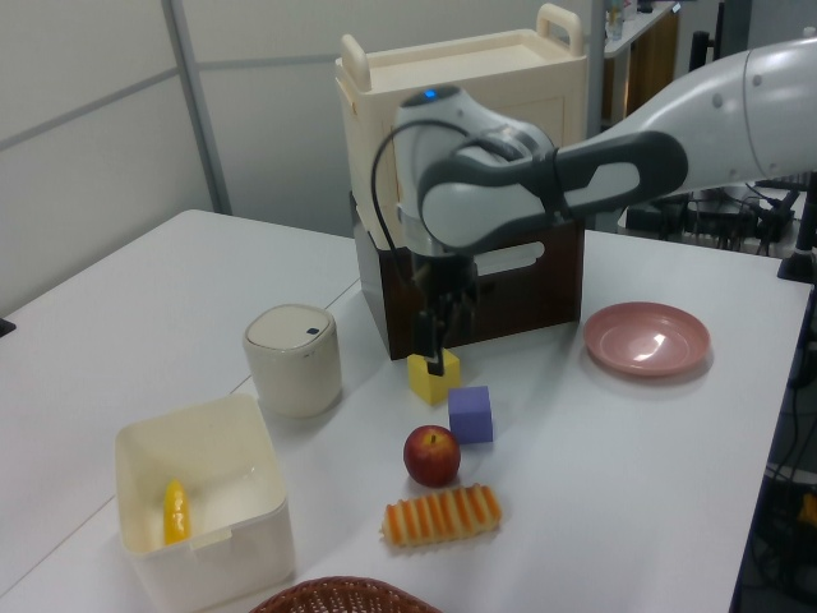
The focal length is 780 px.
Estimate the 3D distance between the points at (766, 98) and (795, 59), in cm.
3.6
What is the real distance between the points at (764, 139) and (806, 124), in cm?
3.2
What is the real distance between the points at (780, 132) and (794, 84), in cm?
3.6
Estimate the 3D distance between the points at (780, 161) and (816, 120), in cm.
4.4
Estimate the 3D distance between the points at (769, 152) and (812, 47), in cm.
8.3
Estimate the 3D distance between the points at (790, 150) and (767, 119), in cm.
3.1
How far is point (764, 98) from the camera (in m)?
0.612
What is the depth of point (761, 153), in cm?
63.0
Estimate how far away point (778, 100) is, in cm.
60.6
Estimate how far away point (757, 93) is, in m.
0.615
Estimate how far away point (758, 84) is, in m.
0.615
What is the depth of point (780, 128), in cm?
61.1
